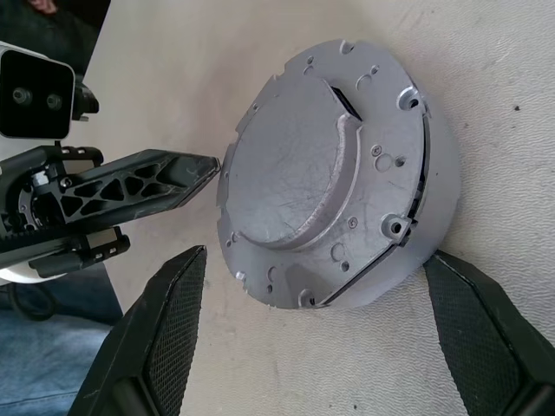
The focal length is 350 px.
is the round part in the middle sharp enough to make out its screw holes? Yes, it's in focus well enough to see the holes around its rim.
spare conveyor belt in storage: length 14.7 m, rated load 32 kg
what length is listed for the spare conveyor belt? The spare conveyor belt is listed at 14.7 m.
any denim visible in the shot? Yes, there's blue denim at the lower left.
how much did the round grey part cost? Can't tell its cost from a photo.
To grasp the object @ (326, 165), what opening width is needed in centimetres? 8 centimetres
